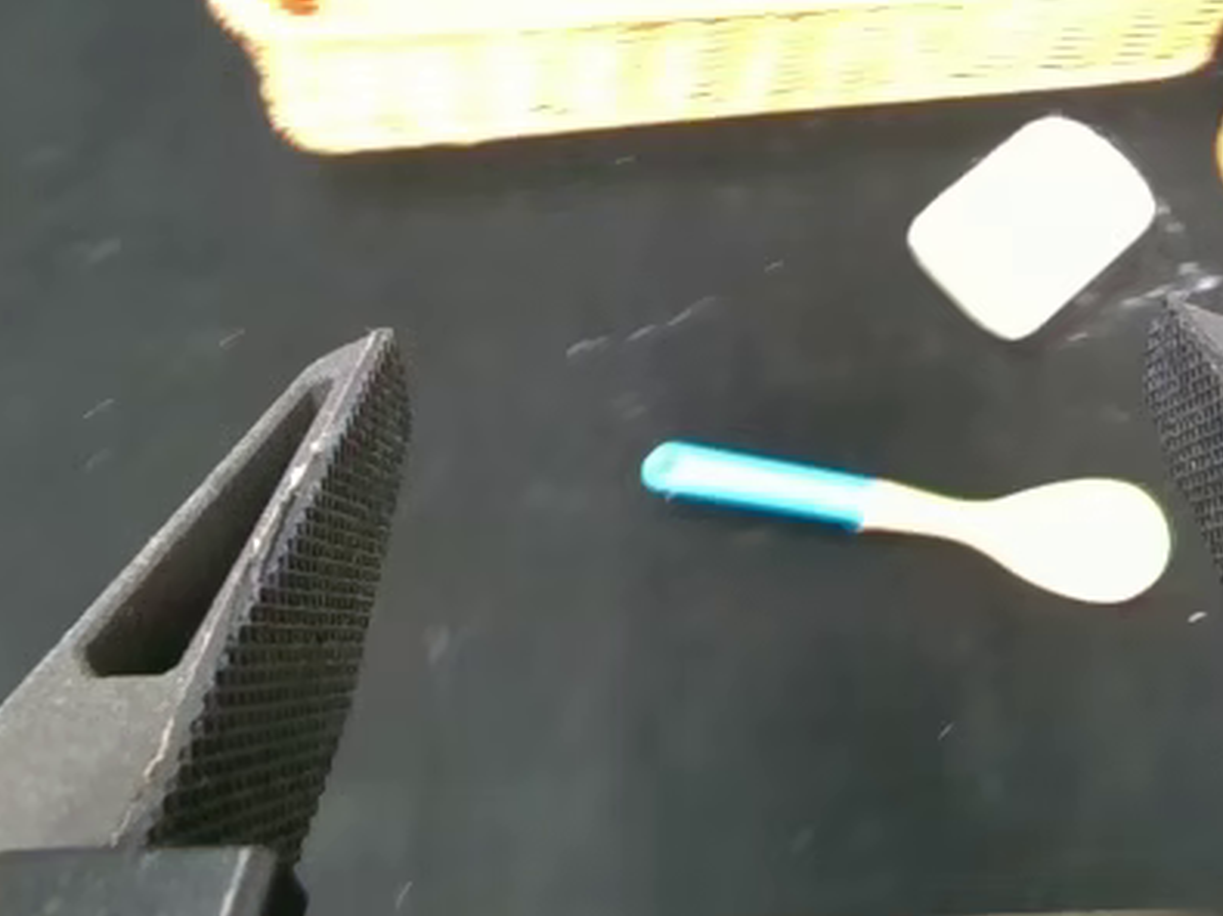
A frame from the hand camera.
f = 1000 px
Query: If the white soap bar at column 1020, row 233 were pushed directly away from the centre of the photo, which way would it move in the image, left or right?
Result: right
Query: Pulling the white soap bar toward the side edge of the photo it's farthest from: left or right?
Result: left
